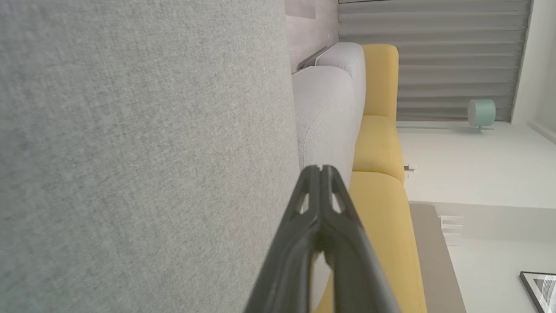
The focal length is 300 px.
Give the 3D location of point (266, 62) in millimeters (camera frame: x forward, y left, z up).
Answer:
(282, 10, 88)

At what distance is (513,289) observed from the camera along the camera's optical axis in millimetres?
1486

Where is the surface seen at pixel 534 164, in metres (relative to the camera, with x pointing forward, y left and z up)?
(2.209, -2.123, -0.072)

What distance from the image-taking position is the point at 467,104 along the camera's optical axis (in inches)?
127.26

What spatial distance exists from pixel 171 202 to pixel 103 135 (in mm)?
51

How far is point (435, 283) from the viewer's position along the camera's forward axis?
4.290ft

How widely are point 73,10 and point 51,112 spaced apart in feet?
0.124

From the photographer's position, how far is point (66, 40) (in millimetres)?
113

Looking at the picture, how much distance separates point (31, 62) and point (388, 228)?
1310 millimetres

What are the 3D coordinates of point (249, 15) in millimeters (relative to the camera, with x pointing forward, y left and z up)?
(244, 22, 113)

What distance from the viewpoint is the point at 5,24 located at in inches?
3.79

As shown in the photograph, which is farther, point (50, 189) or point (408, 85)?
point (408, 85)

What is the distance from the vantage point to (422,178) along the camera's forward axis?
2.196 meters

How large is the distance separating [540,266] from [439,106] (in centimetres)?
217.6

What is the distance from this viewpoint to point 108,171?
0.131 metres

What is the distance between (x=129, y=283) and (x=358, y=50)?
2.369 m

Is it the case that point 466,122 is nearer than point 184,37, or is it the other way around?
point 184,37

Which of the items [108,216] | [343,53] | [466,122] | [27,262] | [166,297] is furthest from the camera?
[466,122]

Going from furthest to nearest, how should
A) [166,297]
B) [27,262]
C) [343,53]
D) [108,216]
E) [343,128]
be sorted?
1. [343,53]
2. [343,128]
3. [166,297]
4. [108,216]
5. [27,262]

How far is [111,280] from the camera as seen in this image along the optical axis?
0.135m

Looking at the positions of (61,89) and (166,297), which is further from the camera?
(166,297)

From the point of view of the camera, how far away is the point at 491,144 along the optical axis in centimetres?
266.1

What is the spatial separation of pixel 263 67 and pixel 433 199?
6.560ft
